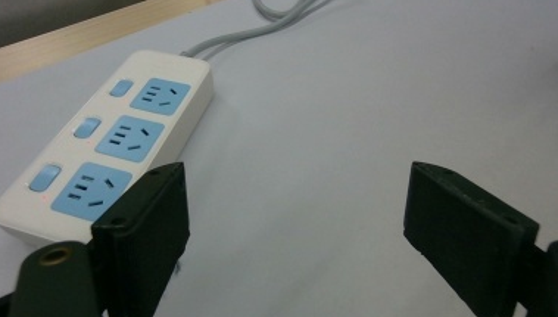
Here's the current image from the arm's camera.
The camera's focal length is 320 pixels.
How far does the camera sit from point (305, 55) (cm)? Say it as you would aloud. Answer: thirty-two centimetres
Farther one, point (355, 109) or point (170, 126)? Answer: point (355, 109)
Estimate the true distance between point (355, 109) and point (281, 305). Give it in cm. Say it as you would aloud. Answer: seventeen centimetres
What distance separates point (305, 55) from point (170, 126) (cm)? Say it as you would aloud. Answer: seventeen centimetres
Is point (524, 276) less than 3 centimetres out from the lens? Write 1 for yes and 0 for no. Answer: 0
